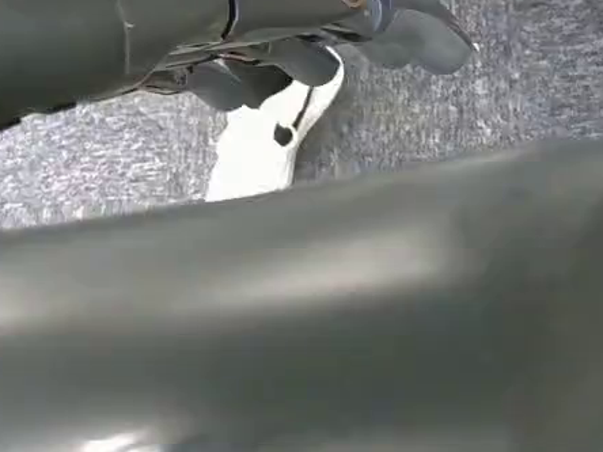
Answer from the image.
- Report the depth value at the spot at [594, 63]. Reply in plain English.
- It's 605 millimeters away.
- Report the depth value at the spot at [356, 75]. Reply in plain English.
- It's 719 millimeters away.
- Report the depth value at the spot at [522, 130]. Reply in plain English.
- It's 622 millimeters away.
